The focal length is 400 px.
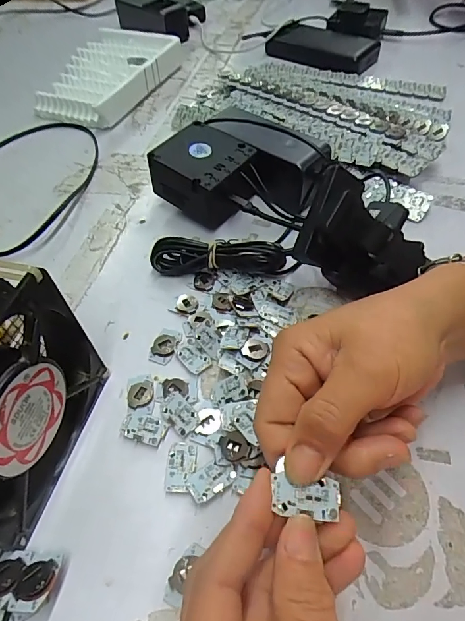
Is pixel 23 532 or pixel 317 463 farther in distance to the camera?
pixel 23 532

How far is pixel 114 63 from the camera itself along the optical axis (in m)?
0.583

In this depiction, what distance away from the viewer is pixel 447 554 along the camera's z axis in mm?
221

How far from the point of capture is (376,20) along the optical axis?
59.5 centimetres

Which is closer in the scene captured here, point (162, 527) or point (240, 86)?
point (162, 527)

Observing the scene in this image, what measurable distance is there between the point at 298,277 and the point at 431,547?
20.8 centimetres

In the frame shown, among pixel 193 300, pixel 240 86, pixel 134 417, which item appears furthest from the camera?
pixel 240 86

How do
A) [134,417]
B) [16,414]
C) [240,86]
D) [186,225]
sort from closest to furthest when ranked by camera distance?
1. [16,414]
2. [134,417]
3. [186,225]
4. [240,86]

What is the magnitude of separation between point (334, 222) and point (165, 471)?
0.643 feet

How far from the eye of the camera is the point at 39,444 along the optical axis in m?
0.230

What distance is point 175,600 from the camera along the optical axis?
21.3 centimetres

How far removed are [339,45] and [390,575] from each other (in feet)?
2.091

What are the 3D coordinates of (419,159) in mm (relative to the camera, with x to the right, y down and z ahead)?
(181, -146, 390)

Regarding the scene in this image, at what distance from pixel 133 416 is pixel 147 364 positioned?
43 mm

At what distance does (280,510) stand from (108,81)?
57.5cm

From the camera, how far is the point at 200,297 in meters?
0.336

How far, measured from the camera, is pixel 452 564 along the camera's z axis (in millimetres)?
218

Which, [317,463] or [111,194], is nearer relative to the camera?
[317,463]

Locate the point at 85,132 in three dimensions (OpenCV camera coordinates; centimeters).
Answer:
(-18.7, -22.7, 51.4)

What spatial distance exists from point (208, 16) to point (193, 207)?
1.948 feet

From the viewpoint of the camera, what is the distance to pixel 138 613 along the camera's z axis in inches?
8.36

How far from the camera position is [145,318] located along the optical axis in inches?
13.04

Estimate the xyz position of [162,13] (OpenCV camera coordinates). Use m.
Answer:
(-0.113, -0.476, 0.647)
